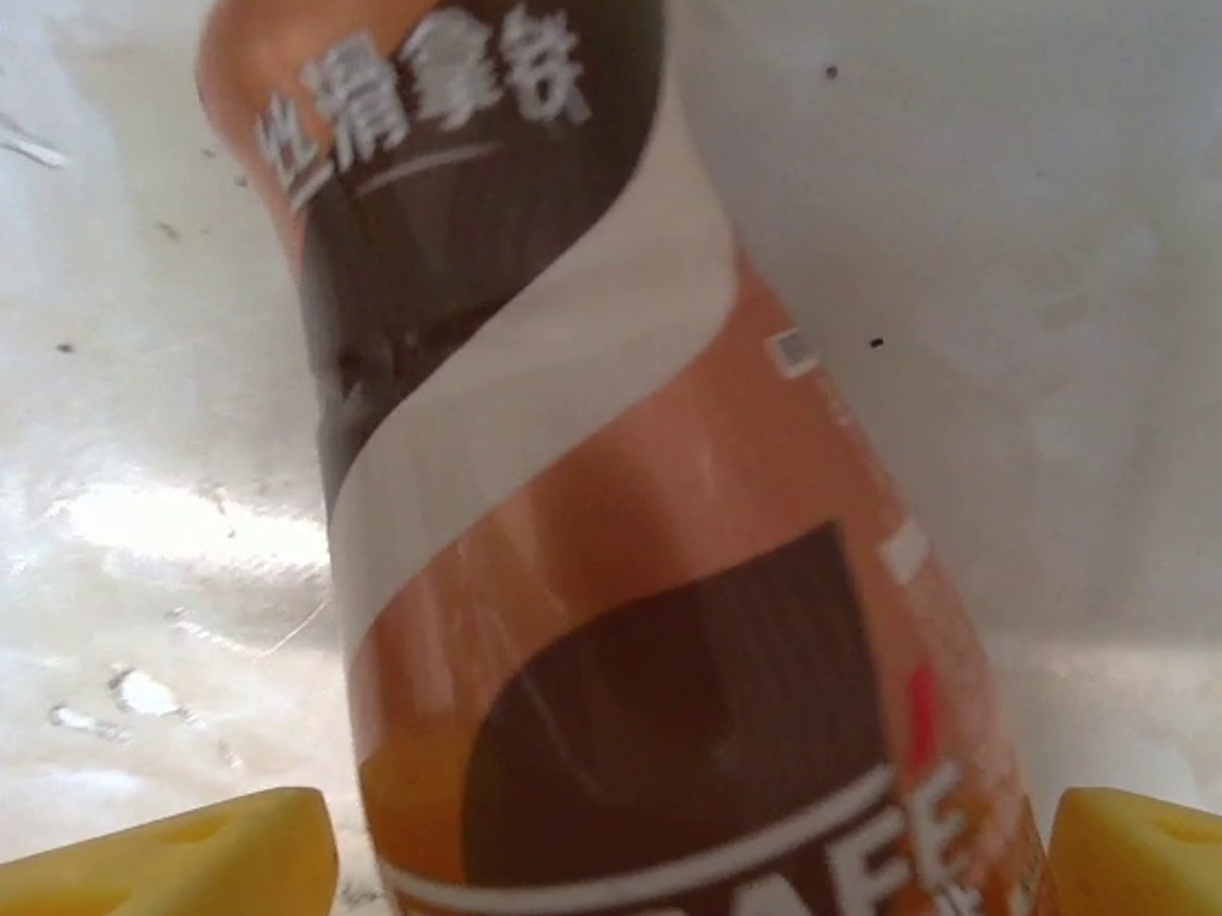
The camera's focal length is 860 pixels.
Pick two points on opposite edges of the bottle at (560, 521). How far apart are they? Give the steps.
Physical size ≈ 4.4 cm
Edges: (334, 578), (867, 445)
Apparent size = √((867 − 334)² + (578 − 445)²) = 549 px
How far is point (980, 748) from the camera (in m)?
0.067
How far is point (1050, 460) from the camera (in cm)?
10.3
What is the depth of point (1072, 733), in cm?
11.8
